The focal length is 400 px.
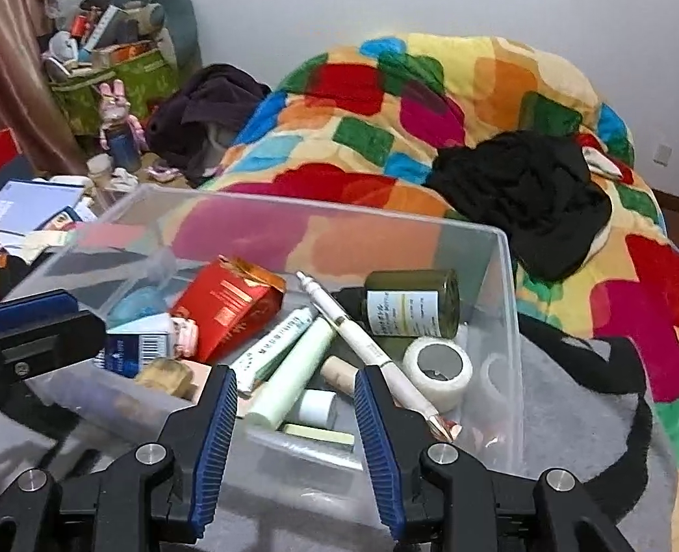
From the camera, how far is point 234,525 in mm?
157

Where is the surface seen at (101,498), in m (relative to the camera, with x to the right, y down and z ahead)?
(-0.043, 0.042, 0.057)

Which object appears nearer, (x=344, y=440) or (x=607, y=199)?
(x=344, y=440)

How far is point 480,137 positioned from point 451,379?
67.0 centimetres

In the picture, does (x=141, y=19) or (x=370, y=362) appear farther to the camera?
(x=141, y=19)

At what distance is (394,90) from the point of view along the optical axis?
28.51 inches

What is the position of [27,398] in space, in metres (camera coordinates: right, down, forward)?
(-0.205, 0.083, 0.199)

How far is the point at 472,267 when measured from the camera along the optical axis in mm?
242

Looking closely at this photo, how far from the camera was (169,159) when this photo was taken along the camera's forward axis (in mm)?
967

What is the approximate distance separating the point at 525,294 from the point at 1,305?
1.703ft

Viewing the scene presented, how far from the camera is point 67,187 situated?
29.93 inches

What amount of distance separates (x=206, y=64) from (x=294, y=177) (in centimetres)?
154.8

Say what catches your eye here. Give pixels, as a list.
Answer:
- bed [657,264]

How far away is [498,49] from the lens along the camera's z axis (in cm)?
68.8

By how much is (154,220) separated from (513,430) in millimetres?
279

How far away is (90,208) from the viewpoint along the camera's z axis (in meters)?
0.761

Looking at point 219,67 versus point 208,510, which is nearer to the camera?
point 208,510

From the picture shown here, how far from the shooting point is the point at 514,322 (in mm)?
167
